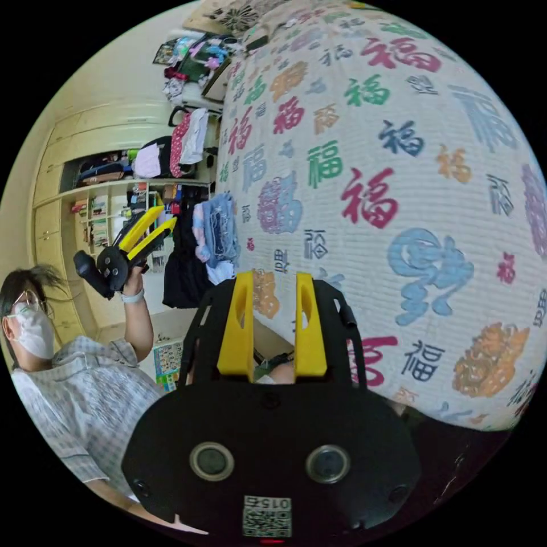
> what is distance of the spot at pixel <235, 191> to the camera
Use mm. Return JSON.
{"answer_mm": 572}
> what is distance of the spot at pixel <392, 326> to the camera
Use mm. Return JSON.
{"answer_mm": 239}
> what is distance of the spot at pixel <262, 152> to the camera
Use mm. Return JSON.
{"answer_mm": 419}
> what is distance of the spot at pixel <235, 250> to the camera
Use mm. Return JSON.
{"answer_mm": 640}
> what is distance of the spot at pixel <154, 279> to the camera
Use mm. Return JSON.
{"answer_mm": 2149}
